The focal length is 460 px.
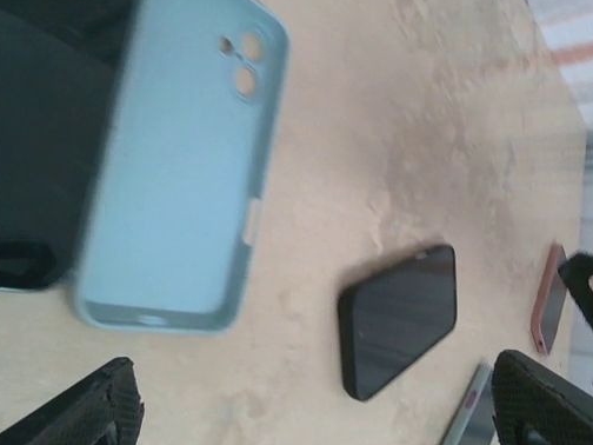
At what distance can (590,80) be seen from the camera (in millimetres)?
664

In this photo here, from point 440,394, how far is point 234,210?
0.895 ft

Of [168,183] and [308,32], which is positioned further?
[308,32]

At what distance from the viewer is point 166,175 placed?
0.604 ft

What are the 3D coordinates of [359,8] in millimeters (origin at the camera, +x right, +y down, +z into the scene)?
(40, -135, 286)

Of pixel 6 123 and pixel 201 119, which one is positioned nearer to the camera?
pixel 6 123

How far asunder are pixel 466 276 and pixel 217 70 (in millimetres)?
311

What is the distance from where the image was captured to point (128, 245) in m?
0.17

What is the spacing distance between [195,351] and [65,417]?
0.13 m

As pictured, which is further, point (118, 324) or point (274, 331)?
point (274, 331)

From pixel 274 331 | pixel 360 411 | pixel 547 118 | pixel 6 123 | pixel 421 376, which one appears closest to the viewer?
pixel 6 123

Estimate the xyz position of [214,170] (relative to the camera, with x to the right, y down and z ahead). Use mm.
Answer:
(-36, -23, 201)

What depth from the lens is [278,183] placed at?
23.6cm

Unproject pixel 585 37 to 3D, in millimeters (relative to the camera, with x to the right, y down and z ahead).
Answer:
(373, -240, 575)

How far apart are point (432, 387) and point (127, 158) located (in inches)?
12.12

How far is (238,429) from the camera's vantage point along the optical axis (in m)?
0.22

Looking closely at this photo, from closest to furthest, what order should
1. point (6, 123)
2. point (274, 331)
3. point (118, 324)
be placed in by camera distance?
point (6, 123), point (118, 324), point (274, 331)

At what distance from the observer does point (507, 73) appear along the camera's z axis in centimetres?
48.9

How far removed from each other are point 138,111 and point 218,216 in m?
0.06

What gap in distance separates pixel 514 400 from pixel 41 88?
0.511 ft

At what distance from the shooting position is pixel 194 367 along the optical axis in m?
0.20

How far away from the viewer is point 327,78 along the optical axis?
0.864ft

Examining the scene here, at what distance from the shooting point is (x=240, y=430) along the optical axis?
22.2 cm
